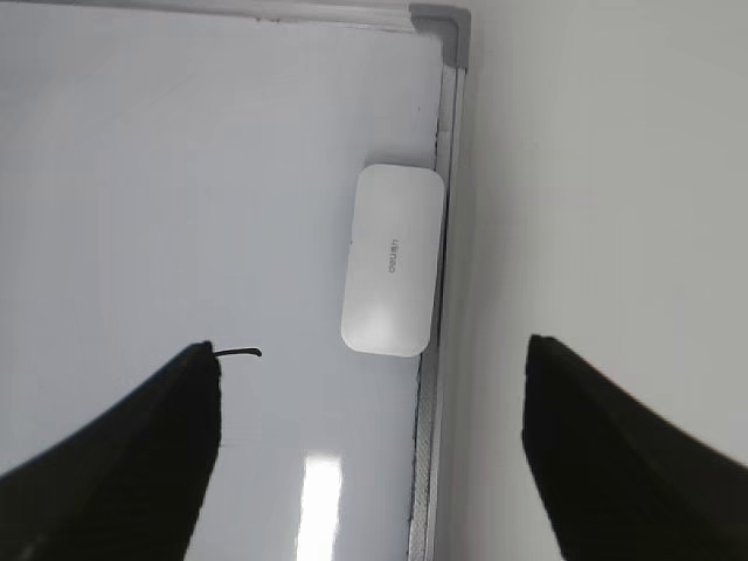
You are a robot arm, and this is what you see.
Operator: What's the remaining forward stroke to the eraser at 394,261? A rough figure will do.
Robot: Around 27 cm forward.
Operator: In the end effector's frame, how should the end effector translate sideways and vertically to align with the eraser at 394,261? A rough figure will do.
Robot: Go 2 cm to the right and 10 cm down.
